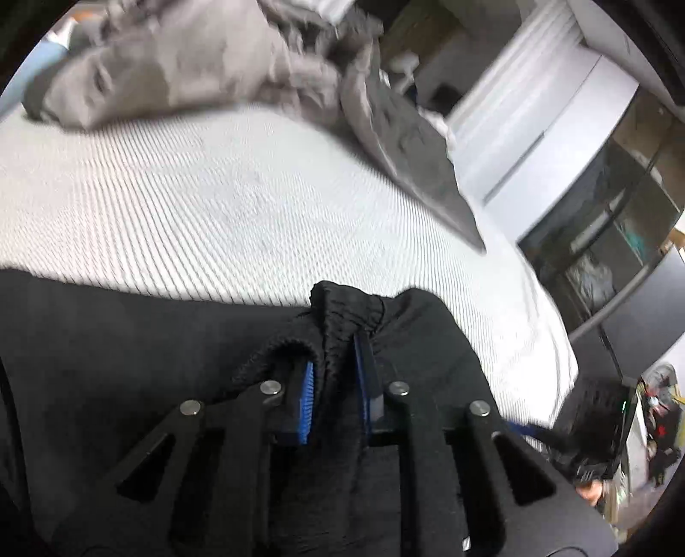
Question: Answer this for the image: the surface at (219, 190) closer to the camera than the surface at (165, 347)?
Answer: no

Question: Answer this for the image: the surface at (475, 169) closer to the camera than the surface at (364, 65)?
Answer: no

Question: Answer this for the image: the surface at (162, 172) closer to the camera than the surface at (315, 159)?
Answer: yes

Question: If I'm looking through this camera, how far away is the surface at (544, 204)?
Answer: Maybe 158.8 centimeters.

